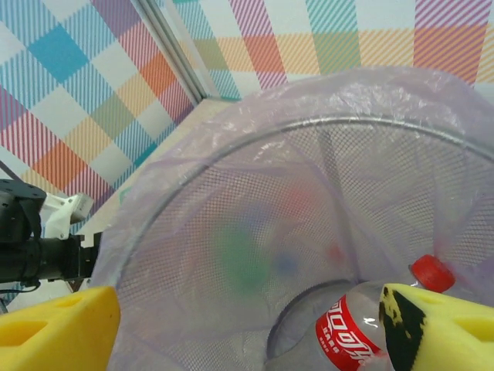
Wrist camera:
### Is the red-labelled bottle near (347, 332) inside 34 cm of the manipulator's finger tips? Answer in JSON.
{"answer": true}

